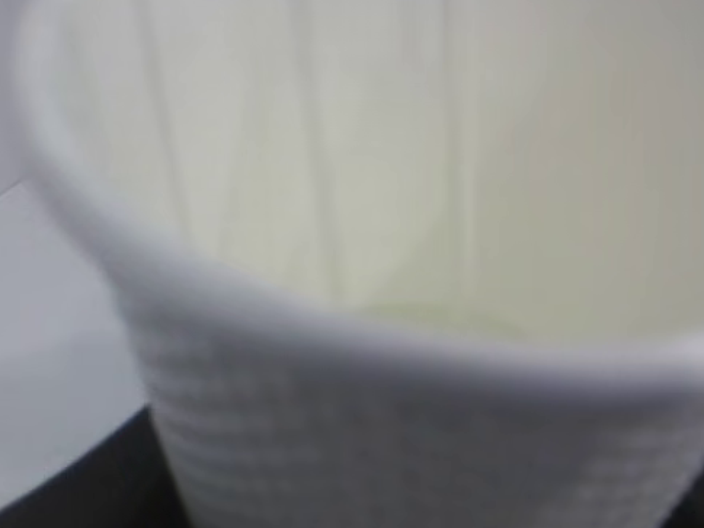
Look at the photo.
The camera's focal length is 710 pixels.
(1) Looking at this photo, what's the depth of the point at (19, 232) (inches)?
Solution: 22.6 inches.
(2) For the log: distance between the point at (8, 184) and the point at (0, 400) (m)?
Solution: 0.244 metres.
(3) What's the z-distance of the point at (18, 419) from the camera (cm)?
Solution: 42.2 centimetres.
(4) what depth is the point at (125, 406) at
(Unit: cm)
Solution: 42.5 centimetres.
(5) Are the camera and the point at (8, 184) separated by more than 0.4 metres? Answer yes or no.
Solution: Yes.
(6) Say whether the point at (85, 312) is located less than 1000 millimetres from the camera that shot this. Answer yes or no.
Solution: Yes.
